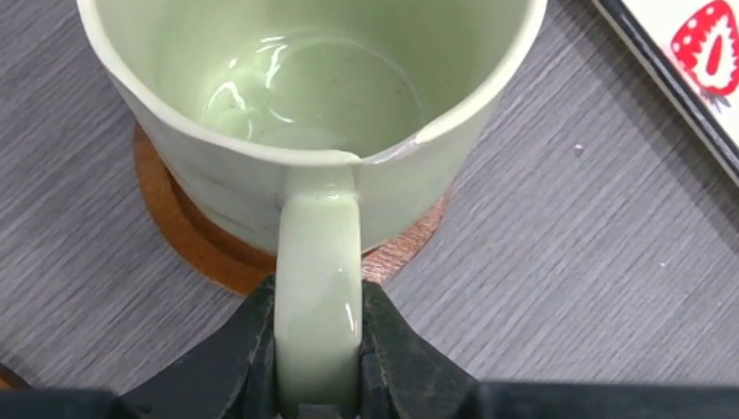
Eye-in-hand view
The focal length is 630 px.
> Is it the point at (330, 144) or the point at (237, 182) that's farther from the camera?
the point at (330, 144)
> Is it the point at (454, 384) or the point at (205, 224) that's farther from the camera?
the point at (205, 224)
> Is it the point at (296, 56) or the point at (527, 253) that's farther from the camera?
the point at (527, 253)
> Tell me the distance between the point at (330, 144) and the point at (454, 384).
approx. 117 mm
> depth of the point at (82, 371)
approx. 203 mm
> How far off is the point at (82, 371) from the point at (527, 253)?
approx. 160 mm
